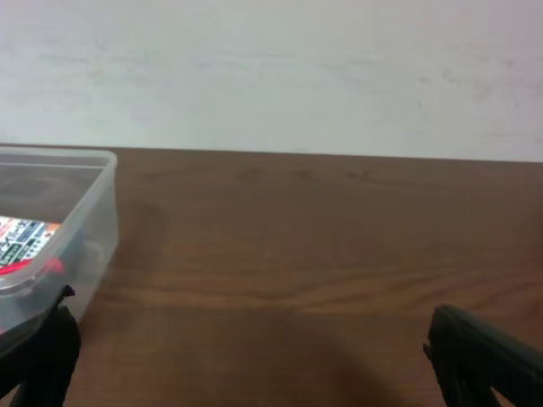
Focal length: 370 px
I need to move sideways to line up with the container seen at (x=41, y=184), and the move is 21.3 centimeters left.
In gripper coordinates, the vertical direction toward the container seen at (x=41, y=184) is down.
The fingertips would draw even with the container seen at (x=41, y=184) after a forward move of 27.0 centimeters.
